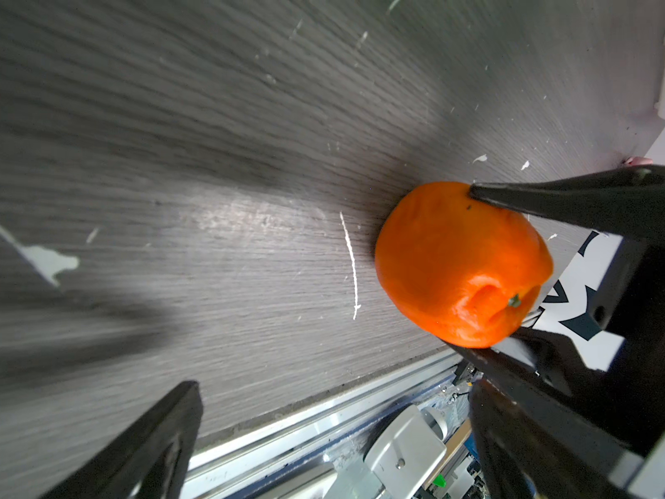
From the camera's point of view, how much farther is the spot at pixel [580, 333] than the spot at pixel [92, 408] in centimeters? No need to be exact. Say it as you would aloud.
Fifty-four centimetres.
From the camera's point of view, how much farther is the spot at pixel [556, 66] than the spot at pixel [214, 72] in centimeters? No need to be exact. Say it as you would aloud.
Ten centimetres.
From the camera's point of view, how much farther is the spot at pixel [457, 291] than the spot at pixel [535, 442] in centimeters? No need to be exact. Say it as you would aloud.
Four centimetres.
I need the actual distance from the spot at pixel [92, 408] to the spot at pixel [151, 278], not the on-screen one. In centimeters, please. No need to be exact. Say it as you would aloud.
Five centimetres.
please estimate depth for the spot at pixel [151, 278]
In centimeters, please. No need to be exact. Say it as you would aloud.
Nine centimetres.
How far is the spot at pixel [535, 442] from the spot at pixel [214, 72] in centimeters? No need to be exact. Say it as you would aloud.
Twelve centimetres.
